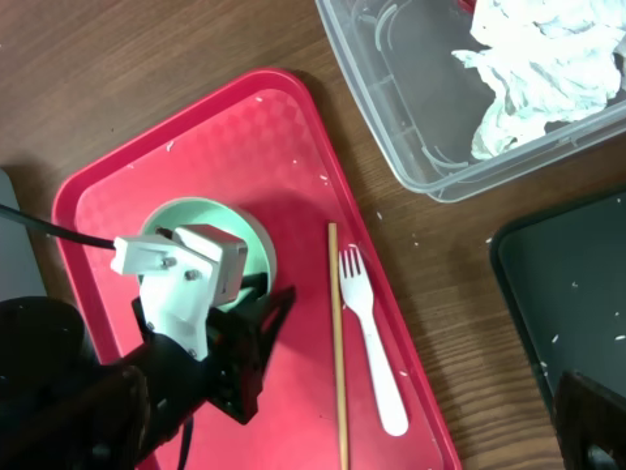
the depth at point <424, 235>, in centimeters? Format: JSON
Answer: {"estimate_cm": 34.2}
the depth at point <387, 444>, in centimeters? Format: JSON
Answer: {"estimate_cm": 35.2}
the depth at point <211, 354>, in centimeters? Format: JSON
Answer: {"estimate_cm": 27.4}
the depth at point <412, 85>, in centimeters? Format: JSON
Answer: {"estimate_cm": 34.0}
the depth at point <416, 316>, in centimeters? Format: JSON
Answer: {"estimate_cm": 34.6}
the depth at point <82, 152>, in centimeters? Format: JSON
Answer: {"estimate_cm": 46.0}
